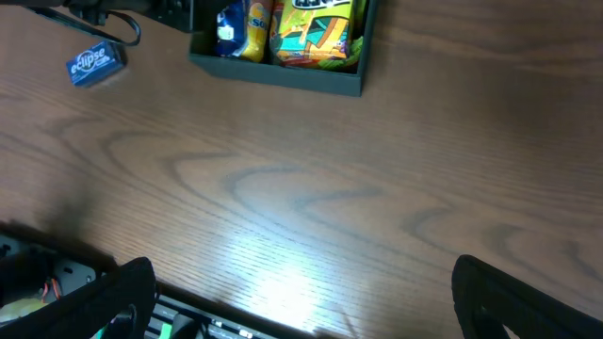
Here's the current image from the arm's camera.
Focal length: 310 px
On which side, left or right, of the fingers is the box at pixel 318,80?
Easy: right.

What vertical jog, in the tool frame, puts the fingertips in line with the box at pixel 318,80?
Go 18 millimeters up.

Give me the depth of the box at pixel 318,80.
The camera is 348 millimeters from the box at pixel 318,80.

